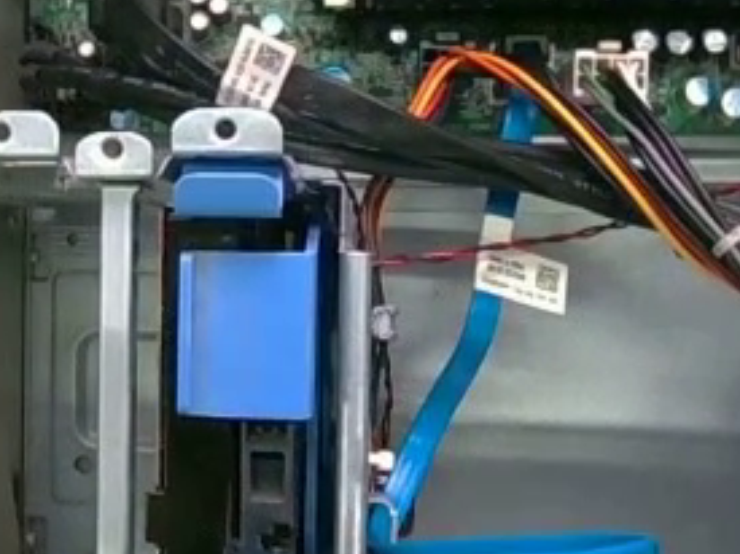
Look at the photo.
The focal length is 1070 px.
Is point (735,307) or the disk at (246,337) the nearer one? the disk at (246,337)
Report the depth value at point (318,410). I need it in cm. about 17.5 centimetres
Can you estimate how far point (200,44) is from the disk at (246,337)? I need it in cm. about 15.7 centimetres
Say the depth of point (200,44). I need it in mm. about 302 millimetres
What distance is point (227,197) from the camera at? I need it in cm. about 16.3 centimetres
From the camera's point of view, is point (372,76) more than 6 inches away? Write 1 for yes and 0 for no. 1
